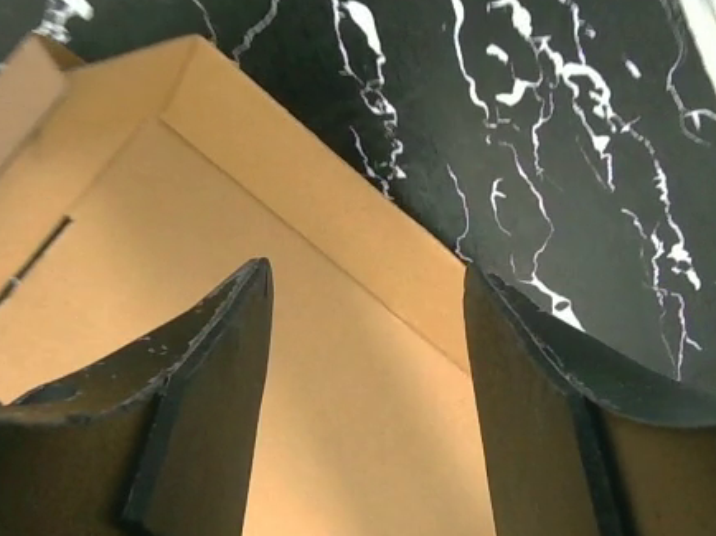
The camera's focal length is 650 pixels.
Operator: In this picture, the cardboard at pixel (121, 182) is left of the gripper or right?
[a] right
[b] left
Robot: b
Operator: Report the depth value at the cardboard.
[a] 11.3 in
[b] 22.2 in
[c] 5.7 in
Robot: a
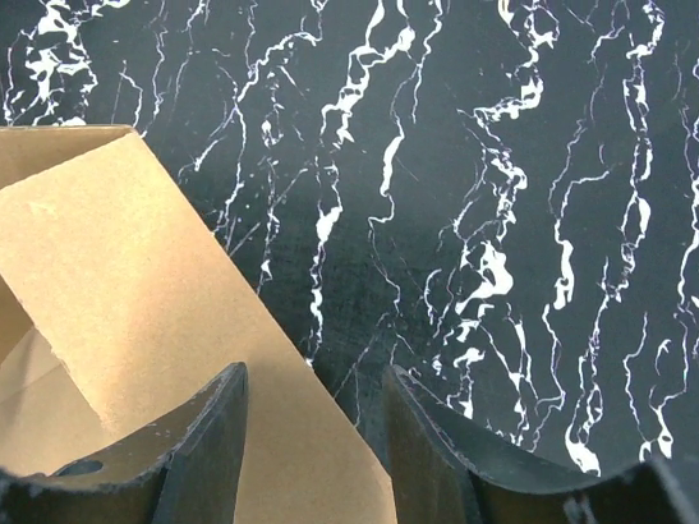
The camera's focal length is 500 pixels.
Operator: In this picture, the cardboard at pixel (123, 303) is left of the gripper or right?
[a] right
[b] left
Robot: b
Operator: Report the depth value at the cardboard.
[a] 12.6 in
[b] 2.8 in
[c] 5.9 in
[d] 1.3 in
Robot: c
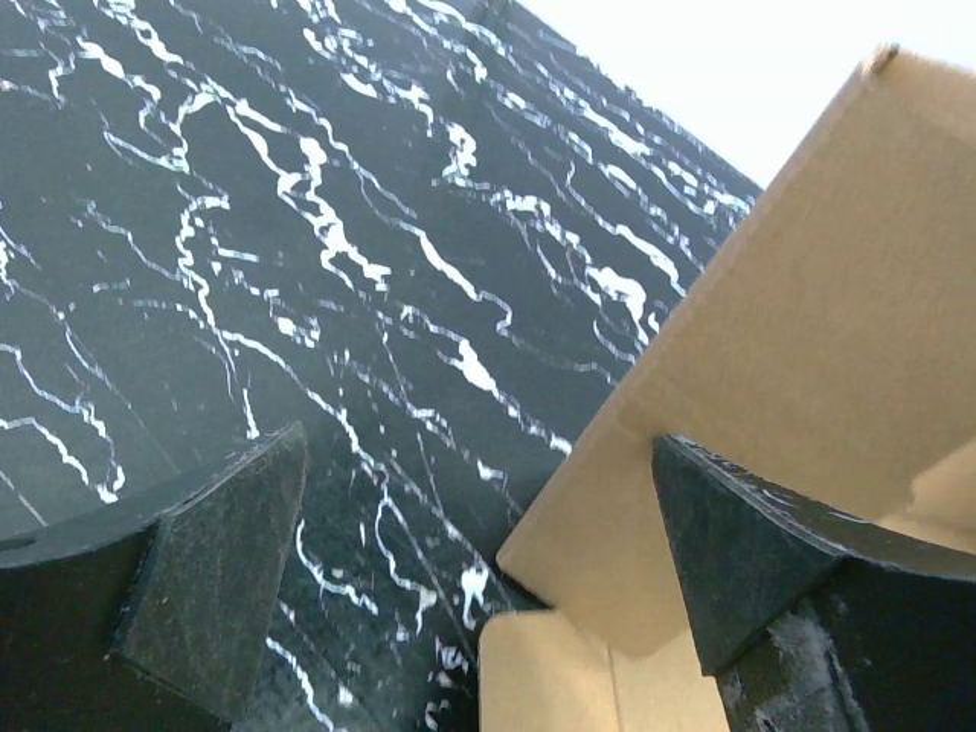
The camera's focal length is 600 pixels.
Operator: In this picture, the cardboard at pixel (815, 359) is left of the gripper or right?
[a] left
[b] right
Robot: b
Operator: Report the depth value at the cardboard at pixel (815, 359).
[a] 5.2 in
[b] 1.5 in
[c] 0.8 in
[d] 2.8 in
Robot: a
